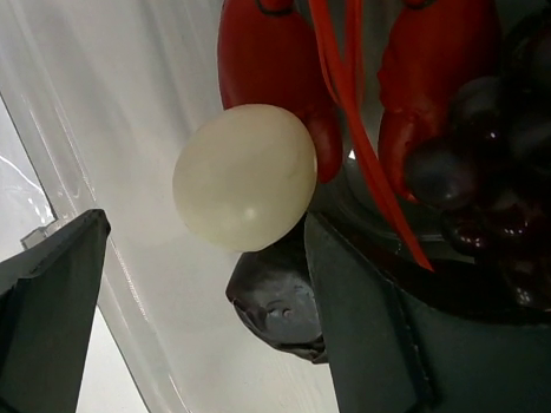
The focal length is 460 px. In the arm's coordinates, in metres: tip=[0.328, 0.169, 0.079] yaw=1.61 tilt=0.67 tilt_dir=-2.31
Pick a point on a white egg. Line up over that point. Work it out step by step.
White egg: at (244, 176)
Spot straight below the gripper: (204, 220)
Offset right in the picture ≈ 0.012 m
Offset up in the picture ≈ 0.017 m
Picture right, in the arm's axes = (cos(yaw), sin(yaw)) = (cos(1.61), sin(1.61)) = (-0.039, 0.999)
Picture up, in the arm's axes = (-sin(yaw), cos(yaw)) = (-0.999, -0.039)
Move = offset right · picture right + offset up · picture up = 0.012 · (-0.039, 0.999) + 0.017 · (-0.999, -0.039) = (-0.017, 0.011) m
New position = tip + move = (0.328, 0.169) + (-0.017, 0.011) = (0.311, 0.180) m
Distance to move = √((-0.017)² + 0.011²) = 0.02025 m
Lined up before the move (within 0.02 m)? 0.02025 ≥ 0.02, so no
